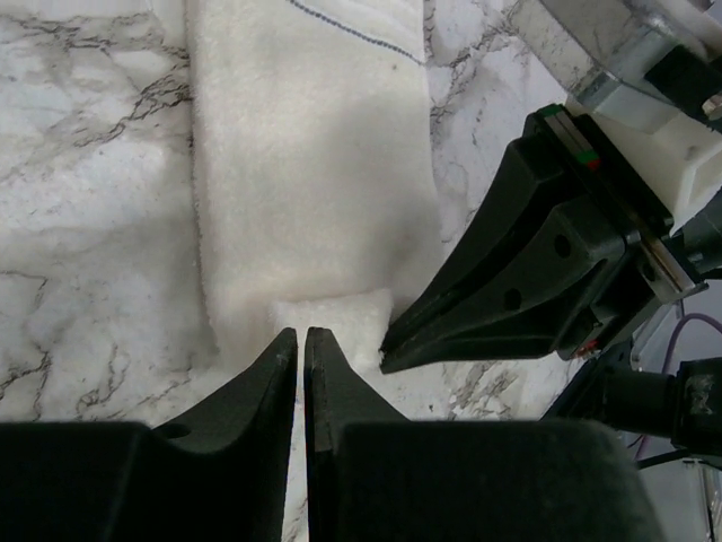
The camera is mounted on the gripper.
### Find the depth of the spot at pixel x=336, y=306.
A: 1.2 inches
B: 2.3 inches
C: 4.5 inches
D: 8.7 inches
D

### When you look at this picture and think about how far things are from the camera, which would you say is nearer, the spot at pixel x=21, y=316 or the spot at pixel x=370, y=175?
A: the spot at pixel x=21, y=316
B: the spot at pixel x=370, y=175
A

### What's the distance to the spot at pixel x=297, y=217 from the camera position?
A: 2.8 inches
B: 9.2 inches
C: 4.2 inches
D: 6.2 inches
B

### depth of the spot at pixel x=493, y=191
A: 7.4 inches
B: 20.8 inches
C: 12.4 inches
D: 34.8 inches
A

